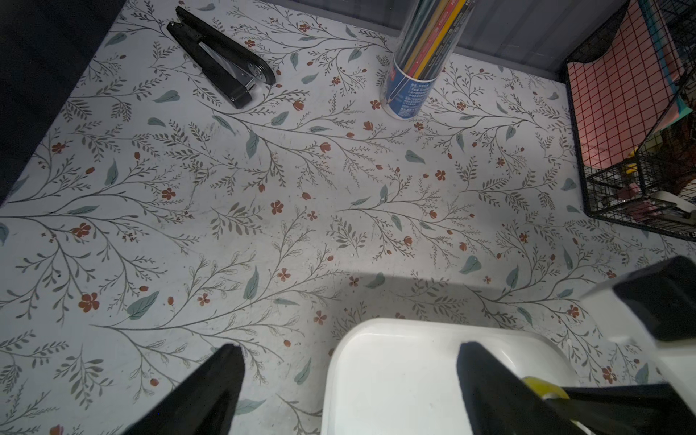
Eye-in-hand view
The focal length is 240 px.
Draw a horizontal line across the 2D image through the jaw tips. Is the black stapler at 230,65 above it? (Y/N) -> Y.
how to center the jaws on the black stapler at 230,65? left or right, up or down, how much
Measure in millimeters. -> 159 millimetres left / 110 millimetres up.
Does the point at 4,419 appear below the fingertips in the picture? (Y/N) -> Y.
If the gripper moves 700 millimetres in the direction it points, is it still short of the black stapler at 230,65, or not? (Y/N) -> N.
